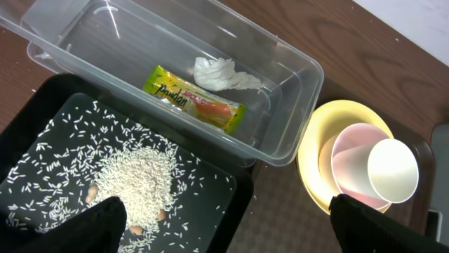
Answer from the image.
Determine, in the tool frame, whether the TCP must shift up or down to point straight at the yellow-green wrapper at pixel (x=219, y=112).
You'd move down.
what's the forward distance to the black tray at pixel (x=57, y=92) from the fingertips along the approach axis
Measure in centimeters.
19.2 centimeters forward.
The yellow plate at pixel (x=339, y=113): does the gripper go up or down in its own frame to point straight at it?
It's down in the gripper's frame.
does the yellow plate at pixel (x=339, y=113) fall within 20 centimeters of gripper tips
no
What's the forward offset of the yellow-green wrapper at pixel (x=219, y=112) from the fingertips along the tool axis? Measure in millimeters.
216 millimeters ahead.
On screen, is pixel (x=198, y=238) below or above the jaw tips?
In the 2D image, pixel (x=198, y=238) is below the jaw tips.
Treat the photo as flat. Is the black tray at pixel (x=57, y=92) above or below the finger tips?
The black tray at pixel (x=57, y=92) appears above the finger tips in the photo.
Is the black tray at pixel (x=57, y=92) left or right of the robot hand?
Looks like left.
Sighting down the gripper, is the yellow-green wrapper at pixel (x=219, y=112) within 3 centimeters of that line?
no
